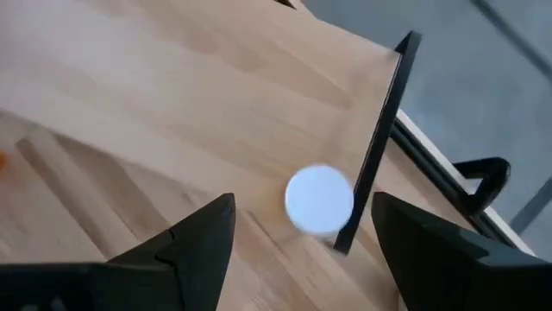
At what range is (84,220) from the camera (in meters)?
0.36

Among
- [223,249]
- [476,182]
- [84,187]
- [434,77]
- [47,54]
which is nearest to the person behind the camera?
[223,249]

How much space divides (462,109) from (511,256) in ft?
5.13

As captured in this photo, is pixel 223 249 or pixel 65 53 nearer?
pixel 223 249

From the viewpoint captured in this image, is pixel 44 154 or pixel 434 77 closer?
pixel 44 154

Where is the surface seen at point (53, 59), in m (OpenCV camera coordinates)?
(-0.203, -0.086, 0.247)

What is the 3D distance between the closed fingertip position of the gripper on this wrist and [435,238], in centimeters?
4.9

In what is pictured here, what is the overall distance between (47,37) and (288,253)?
35.3 centimetres

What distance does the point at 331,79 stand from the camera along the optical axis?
265 millimetres

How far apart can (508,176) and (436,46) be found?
4.147 ft

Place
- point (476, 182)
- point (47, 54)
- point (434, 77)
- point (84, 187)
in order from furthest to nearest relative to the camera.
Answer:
1. point (434, 77)
2. point (476, 182)
3. point (84, 187)
4. point (47, 54)

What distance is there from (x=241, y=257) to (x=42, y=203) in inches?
10.69

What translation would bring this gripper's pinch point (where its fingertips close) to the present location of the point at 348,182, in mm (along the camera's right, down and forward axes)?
(34, 0, 78)

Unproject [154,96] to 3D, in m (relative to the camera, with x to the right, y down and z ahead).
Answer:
(-0.114, -0.053, 0.250)

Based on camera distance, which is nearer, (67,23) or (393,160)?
(67,23)

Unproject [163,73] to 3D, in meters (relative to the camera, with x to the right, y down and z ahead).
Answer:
(-0.107, -0.074, 0.253)

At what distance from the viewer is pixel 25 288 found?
0.114 feet

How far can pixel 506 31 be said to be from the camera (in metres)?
1.45

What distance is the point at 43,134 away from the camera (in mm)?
376

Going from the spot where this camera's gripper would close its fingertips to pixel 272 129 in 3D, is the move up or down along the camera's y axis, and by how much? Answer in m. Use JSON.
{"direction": "up", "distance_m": 0.042}

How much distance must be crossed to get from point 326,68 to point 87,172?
0.34 m

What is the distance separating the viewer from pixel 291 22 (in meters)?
0.27

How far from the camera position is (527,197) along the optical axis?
132.4cm

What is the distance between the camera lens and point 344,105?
0.26 m

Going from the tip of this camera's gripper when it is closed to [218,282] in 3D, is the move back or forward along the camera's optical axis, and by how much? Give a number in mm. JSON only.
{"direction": "back", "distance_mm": 25}

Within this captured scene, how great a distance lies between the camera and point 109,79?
0.25 metres

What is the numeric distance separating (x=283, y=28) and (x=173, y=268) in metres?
0.26
